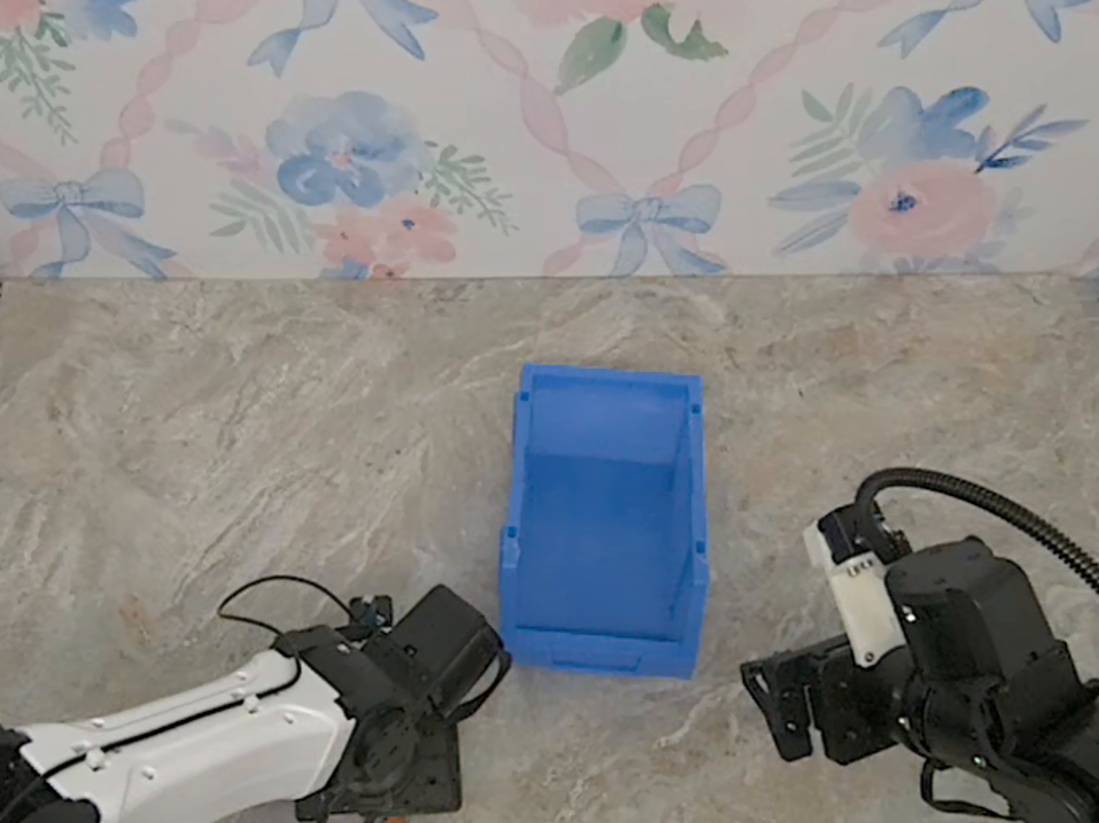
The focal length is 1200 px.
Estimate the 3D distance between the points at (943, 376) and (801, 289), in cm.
16.5
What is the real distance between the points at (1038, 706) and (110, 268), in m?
0.974
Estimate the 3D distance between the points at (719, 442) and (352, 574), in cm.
35.8
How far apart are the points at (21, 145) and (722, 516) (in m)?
0.729
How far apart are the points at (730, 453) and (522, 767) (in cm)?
35.6
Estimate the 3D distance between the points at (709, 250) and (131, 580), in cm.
64.8
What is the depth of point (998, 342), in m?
1.183
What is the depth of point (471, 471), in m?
1.085
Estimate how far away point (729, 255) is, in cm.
124.3
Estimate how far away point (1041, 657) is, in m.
0.600
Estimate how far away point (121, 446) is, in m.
1.104
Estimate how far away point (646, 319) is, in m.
1.204
